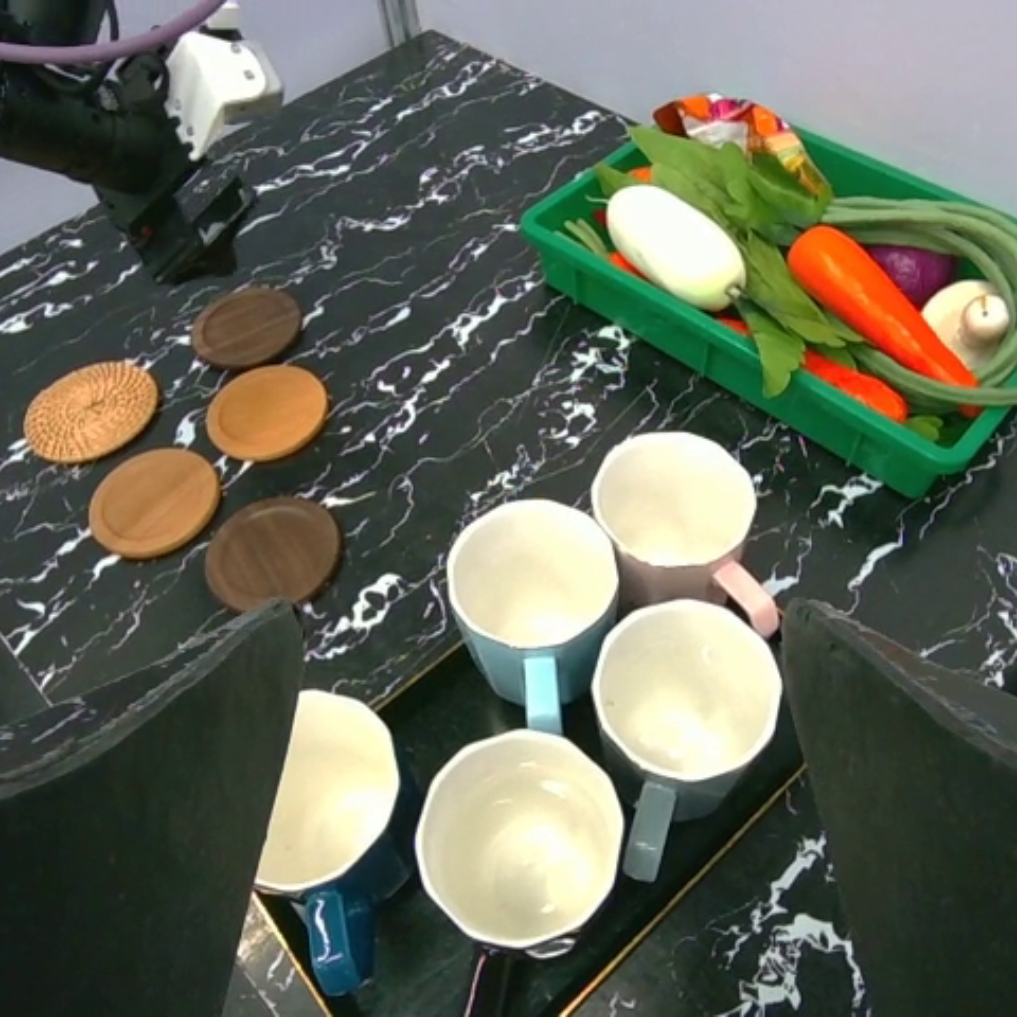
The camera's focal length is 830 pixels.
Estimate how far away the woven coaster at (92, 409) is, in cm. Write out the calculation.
Real size ≈ 10.2 cm
Edges: (30, 448), (153, 377)
Size in the image = √((153 - 30)² + (448 - 377)²) = 142 px
Depth = focal length × real size / size in the image = 830 × 10.2 / 142 = 59.6 cm
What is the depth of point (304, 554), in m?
0.54
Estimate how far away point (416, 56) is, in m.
0.91
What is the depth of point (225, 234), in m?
0.56
